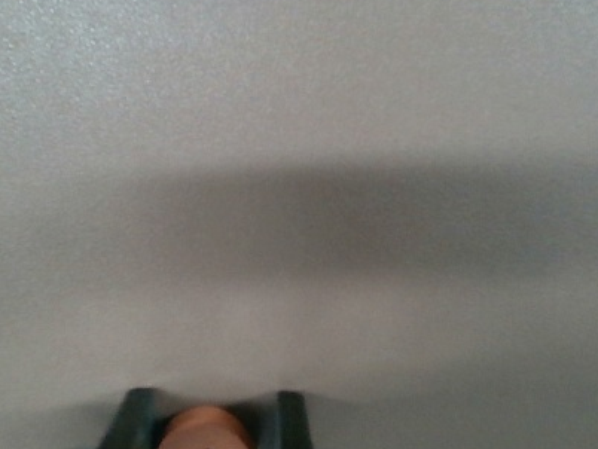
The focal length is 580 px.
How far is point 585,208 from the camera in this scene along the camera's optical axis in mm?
153

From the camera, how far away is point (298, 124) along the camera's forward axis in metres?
0.14

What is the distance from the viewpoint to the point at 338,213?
0.489 feet

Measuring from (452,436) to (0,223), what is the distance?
0.442 ft

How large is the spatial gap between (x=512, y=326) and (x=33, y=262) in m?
0.13

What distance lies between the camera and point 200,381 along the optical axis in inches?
6.12

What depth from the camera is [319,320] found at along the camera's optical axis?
154 mm

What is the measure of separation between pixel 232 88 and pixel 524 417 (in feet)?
0.39

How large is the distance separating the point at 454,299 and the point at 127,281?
0.09 m

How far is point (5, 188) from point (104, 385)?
0.195 feet

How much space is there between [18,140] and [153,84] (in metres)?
0.04

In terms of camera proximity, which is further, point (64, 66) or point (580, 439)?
point (580, 439)

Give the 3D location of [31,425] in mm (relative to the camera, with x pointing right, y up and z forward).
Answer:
(-74, -56, 155)

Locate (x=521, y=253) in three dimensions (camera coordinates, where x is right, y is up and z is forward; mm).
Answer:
(57, -8, 154)

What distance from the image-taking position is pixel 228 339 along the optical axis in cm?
15.4

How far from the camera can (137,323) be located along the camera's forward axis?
15.1 centimetres

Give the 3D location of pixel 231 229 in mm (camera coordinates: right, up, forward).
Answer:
(-18, -1, 148)

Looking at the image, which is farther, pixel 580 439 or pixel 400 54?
pixel 580 439

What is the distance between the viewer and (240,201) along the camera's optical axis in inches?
5.79

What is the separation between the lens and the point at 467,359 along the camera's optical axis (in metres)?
0.16
